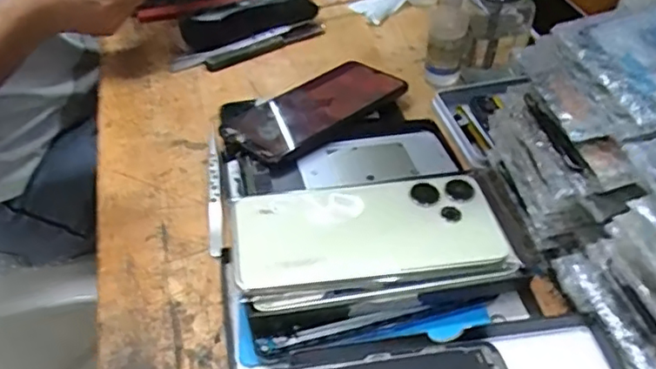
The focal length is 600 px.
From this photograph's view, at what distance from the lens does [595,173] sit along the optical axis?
0.324 m

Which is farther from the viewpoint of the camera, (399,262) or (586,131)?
(399,262)

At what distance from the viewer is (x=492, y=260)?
1.195 ft

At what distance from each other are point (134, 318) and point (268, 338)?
92mm

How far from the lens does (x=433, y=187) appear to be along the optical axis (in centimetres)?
40.0

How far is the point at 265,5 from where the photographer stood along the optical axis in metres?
0.597

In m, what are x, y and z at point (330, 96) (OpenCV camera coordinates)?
(0.002, -0.076, 0.511)

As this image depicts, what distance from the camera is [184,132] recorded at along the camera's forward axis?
50.8 cm

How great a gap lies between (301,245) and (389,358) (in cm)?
8.7

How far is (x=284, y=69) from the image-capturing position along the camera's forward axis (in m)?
0.560

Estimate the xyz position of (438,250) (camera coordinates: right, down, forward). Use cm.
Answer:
(6.9, 4.1, 37.2)

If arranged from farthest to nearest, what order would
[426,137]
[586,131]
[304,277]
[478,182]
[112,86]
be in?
[112,86]
[426,137]
[478,182]
[304,277]
[586,131]

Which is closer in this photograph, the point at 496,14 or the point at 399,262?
the point at 399,262

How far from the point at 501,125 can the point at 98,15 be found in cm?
34.6

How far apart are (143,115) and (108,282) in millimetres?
175

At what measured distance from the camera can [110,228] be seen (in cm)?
43.0

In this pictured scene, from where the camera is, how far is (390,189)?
407mm

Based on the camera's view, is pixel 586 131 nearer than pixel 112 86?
Yes

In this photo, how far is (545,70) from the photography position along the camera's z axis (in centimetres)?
35.0

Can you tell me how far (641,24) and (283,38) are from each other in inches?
13.65

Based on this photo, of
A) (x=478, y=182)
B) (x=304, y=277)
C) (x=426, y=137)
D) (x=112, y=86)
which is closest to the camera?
(x=304, y=277)

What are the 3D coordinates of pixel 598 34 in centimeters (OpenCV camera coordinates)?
(15.2, -8.4, 33.5)

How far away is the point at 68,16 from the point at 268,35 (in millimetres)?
184
